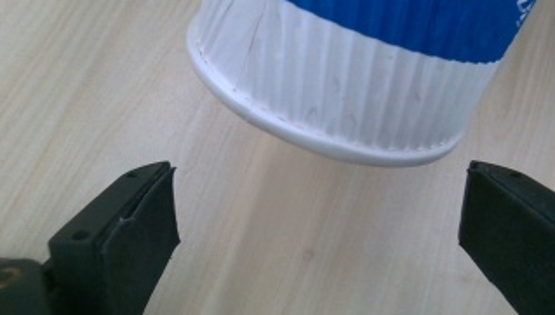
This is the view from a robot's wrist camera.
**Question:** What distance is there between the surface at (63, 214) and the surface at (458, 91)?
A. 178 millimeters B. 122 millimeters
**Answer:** A

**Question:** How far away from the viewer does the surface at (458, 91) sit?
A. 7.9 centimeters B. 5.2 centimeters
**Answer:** A

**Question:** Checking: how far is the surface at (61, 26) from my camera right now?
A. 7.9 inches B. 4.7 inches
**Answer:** A

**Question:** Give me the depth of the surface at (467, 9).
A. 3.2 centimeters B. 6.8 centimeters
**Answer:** B

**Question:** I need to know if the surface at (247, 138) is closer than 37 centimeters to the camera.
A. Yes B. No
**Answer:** A

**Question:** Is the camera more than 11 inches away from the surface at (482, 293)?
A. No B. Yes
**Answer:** A

